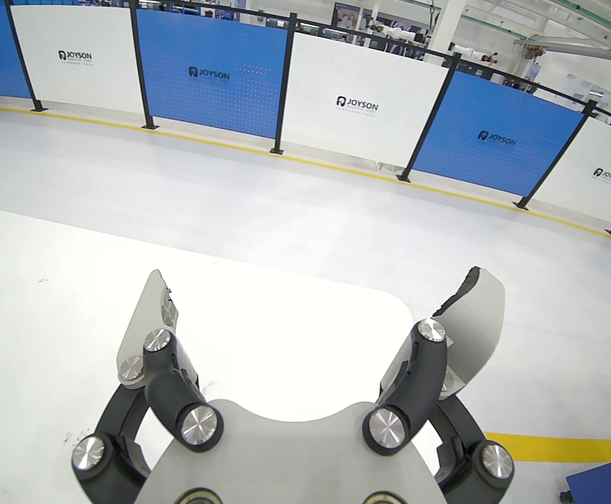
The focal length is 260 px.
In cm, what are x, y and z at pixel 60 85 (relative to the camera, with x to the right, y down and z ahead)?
(-249.6, -169.5, 237.2)

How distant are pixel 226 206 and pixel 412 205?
1.578 m

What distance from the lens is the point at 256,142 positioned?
2637 millimetres

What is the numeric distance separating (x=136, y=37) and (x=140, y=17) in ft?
0.567

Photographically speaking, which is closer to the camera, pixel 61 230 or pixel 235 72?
pixel 61 230

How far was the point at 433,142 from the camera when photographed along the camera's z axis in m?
2.543

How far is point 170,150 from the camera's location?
2.266 meters

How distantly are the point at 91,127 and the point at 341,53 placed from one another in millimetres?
2450

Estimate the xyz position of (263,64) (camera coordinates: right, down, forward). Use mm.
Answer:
(-417, -1675, 2268)

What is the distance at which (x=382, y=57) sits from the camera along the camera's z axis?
7.043ft

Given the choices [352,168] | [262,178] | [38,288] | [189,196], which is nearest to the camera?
[38,288]

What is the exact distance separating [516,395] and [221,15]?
3.354 metres

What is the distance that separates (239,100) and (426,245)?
2188 millimetres

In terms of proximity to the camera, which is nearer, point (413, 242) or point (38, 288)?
point (38, 288)

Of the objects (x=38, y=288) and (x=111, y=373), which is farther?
(x=38, y=288)

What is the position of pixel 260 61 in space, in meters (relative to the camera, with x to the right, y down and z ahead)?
(-0.437, -1.699, 2.252)

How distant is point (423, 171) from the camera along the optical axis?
2741 mm

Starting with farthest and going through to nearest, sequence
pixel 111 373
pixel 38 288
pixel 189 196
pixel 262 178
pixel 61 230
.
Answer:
pixel 262 178
pixel 189 196
pixel 61 230
pixel 38 288
pixel 111 373

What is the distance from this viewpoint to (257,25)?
2133mm

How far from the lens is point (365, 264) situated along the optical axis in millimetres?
1620

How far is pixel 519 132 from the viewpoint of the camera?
2377mm

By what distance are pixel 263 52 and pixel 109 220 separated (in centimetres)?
190.3

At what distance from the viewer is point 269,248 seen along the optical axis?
1.573 m
